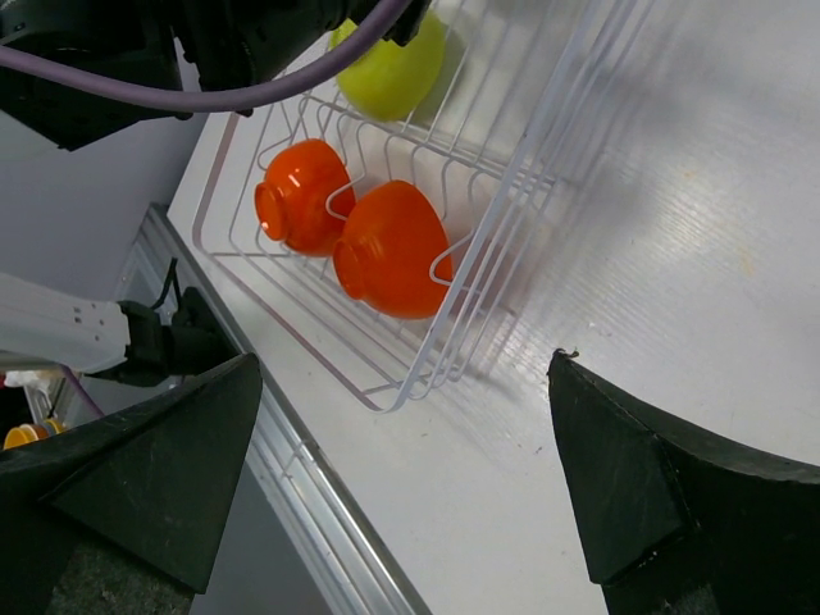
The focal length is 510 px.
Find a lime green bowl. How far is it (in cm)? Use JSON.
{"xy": [391, 77], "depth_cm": 43.0}
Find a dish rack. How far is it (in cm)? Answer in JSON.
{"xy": [496, 146], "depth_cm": 42.7}
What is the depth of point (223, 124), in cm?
68.9
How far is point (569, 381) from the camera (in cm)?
12.9
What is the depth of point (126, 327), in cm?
52.6
